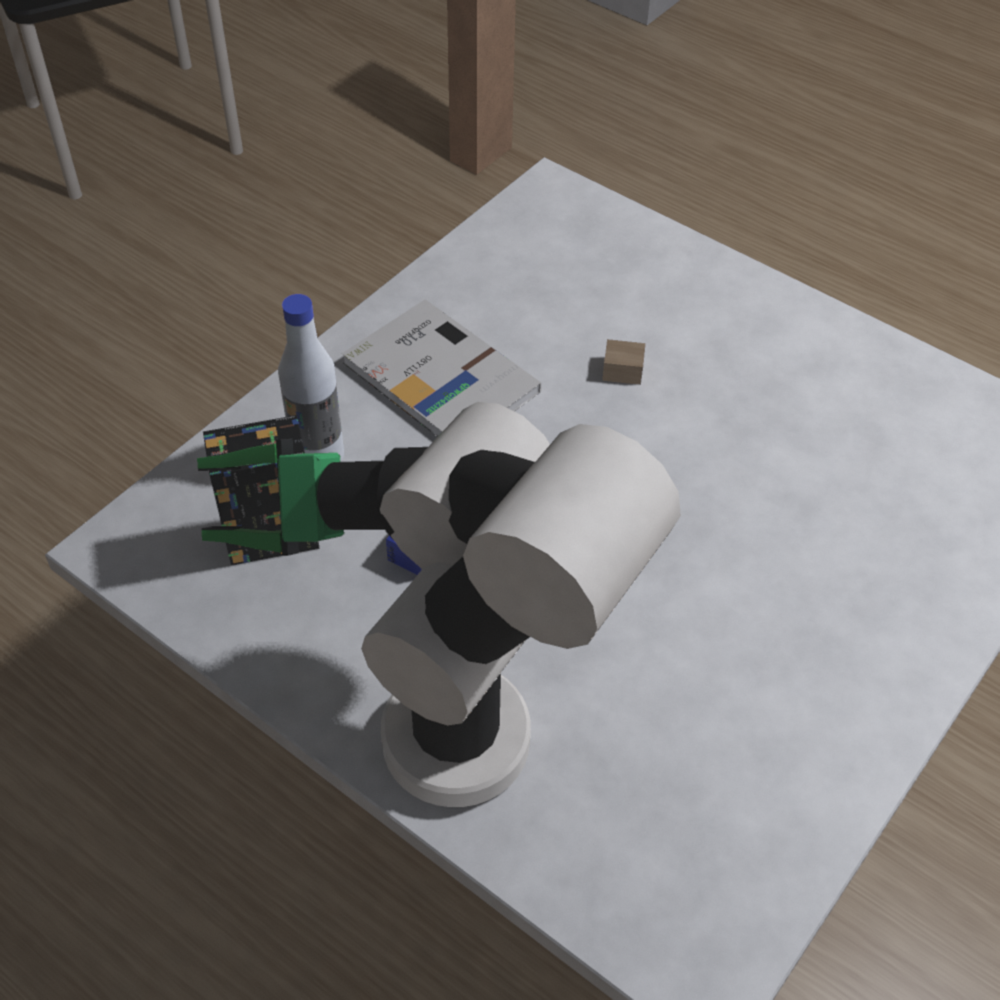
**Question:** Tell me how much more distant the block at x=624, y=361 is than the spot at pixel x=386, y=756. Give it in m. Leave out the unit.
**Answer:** 0.33

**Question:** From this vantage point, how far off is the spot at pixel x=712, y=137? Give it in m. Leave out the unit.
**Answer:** 3.19

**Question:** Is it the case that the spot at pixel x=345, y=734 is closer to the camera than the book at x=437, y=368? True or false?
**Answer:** true

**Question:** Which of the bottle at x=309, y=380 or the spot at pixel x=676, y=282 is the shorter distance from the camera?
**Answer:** bottle at x=309, y=380

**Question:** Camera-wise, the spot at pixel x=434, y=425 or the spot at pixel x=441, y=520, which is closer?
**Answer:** spot at pixel x=441, y=520

